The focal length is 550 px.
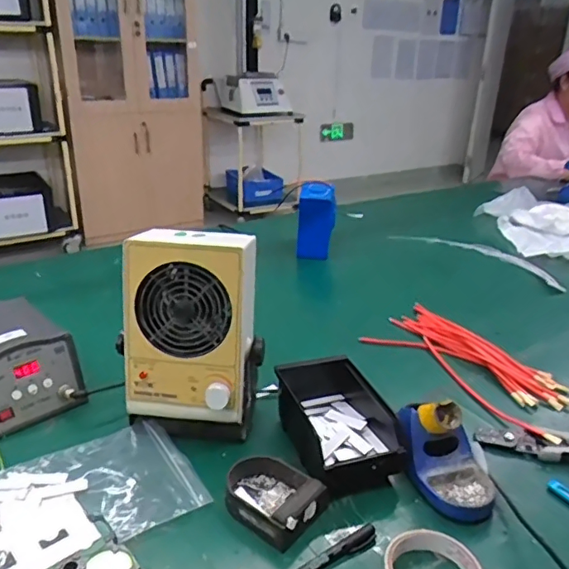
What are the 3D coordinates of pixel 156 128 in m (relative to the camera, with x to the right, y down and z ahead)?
(-0.641, -0.783, 2.749)

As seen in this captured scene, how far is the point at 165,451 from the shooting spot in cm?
64.6

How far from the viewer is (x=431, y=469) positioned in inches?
24.32

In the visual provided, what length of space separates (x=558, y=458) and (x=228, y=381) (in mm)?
408

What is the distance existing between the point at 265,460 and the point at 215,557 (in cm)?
11.9

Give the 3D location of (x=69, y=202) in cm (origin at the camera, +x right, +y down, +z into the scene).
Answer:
(-107.3, -41.0, 272.7)

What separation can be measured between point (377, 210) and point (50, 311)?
84.2 centimetres

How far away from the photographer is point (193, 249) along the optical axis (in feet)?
1.965

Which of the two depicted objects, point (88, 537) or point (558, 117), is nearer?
point (88, 537)

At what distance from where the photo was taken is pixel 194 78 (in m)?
2.769

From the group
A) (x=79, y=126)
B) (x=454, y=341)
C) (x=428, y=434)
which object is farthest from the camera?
(x=79, y=126)

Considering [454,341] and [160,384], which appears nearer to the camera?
[160,384]

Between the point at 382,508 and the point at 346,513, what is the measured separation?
0.143ft

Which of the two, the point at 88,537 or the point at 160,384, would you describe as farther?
the point at 160,384

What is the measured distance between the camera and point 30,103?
2.342m

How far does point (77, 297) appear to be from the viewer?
1111 millimetres

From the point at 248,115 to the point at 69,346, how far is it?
2.345 meters

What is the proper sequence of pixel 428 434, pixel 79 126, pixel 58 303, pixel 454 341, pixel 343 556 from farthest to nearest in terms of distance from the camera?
pixel 79 126
pixel 58 303
pixel 454 341
pixel 428 434
pixel 343 556

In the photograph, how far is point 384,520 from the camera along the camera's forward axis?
22.85 inches

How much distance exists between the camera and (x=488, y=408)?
0.754 meters

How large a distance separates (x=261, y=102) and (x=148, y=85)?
57.2 centimetres

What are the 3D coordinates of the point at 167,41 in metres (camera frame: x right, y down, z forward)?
(-0.557, -1.155, 2.605)

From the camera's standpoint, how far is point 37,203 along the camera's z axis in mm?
2507
